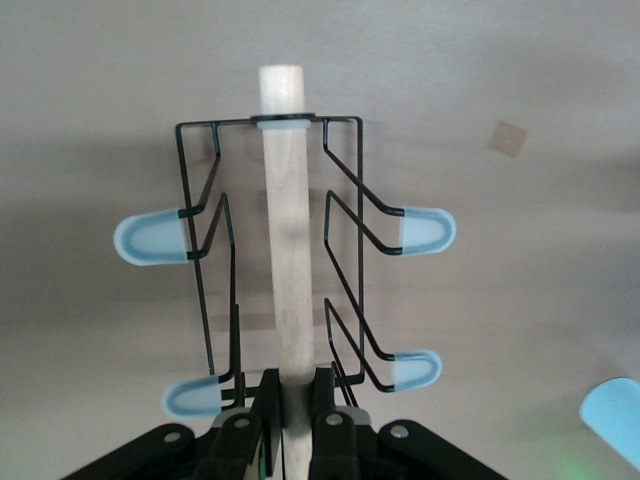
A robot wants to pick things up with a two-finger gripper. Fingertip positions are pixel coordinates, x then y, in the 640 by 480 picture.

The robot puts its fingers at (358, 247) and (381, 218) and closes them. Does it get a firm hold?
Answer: Yes

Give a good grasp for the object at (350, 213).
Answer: [[339, 213], [393, 255]]

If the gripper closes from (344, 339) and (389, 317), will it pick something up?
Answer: No

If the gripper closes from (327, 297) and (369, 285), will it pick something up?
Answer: Yes

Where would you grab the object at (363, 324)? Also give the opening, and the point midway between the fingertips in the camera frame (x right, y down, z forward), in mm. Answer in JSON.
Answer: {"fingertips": [[335, 296], [361, 284]], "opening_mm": 26, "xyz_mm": [23, 42, 356]}

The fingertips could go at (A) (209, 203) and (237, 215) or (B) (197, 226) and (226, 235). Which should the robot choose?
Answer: B

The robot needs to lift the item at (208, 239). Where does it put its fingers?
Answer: [[200, 223], [226, 235]]

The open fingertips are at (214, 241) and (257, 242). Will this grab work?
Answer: No

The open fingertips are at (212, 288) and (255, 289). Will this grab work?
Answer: Yes

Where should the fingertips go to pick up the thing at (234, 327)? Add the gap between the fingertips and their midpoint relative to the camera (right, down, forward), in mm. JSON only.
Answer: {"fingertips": [[218, 281], [248, 279]], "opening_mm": 26, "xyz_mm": [-78, 31, 337]}

